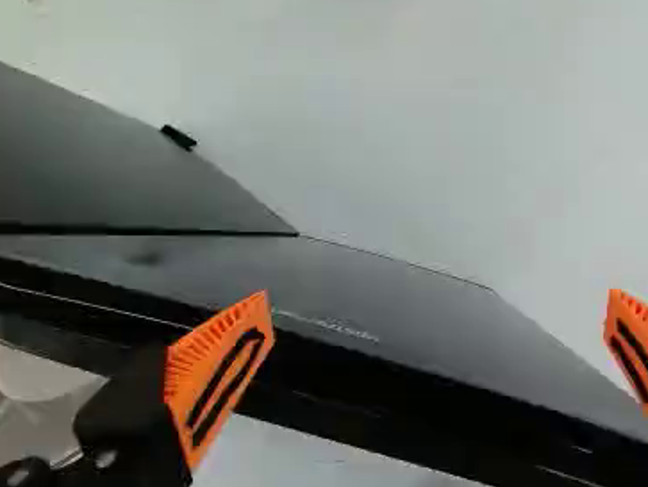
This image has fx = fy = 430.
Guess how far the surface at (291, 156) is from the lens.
The surface at (291, 156) sits about 41.6 in away.
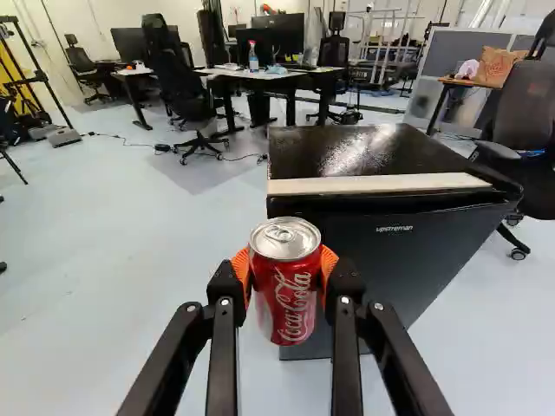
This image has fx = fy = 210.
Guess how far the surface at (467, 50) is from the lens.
The surface at (467, 50) sits about 94.3 in away.
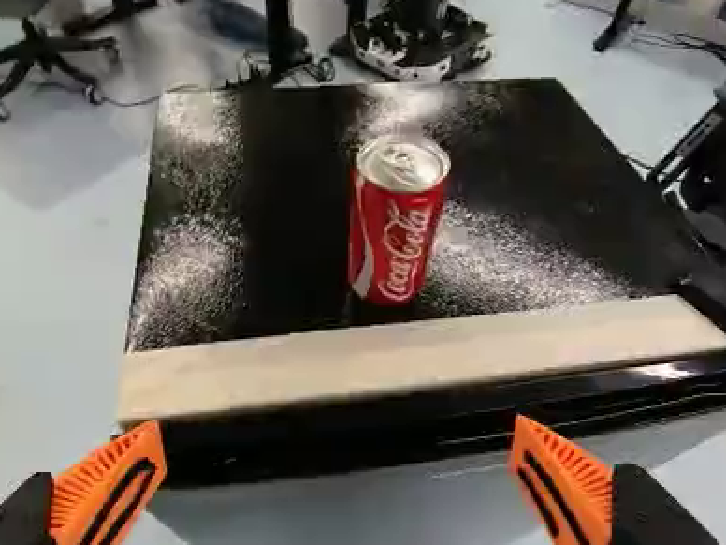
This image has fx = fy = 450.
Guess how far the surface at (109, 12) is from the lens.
The surface at (109, 12) sits about 100.5 in away.
